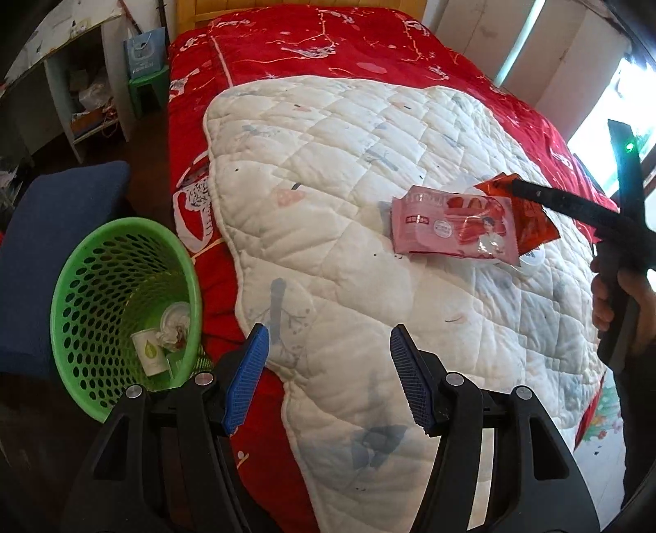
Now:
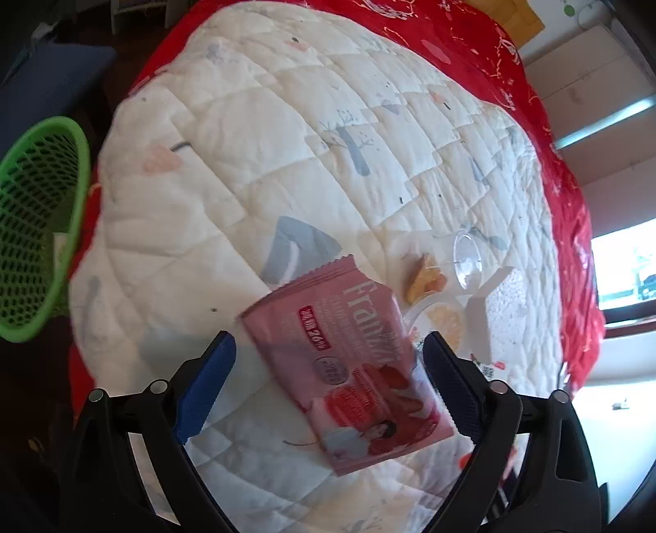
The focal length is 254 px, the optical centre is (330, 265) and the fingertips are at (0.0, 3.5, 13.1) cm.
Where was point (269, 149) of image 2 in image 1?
[347, 172]
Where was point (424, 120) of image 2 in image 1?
[401, 125]
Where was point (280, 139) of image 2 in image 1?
[348, 165]
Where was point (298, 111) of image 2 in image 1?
[341, 149]
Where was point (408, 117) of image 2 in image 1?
[392, 127]
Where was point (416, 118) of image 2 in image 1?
[397, 126]
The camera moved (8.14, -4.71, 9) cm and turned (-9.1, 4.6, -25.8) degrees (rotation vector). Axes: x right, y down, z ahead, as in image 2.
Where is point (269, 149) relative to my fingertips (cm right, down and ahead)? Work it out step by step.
Same point in image 1: (347, 172)
Lens distortion: too large to triangulate
Estimated depth ~ 13.8 cm
Right of the camera ~ -3.7 cm
Down from the camera ~ -7.0 cm
From the fingertips = (right, down, depth) - fingertips = (-3.7, -7.0, 13.8) - (0.0, 3.5, 13.1) = (-3.7, -10.5, 0.7) cm
Would the fingertips close on that exact spot? no
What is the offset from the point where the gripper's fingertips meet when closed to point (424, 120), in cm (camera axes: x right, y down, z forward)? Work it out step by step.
Same point in image 1: (401, 125)
Lens distortion: too large to triangulate
Estimated depth ~ 24.2 cm
Right of the camera ~ 10.7 cm
Down from the camera ~ -16.5 cm
From the fingertips = (right, down, depth) - fingertips = (10.7, -16.5, 24.2) - (0.0, 3.5, 13.1) = (10.7, -20.0, 11.1) cm
Would the fingertips close on that exact spot? no
